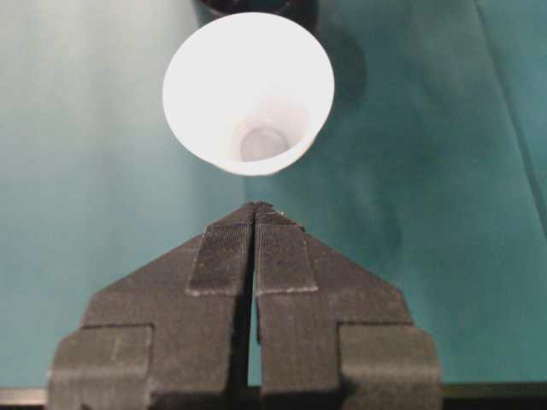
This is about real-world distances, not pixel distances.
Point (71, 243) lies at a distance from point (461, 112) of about 9.4in.
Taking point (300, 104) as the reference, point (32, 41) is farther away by 2.2in.
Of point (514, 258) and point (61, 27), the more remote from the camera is point (61, 27).
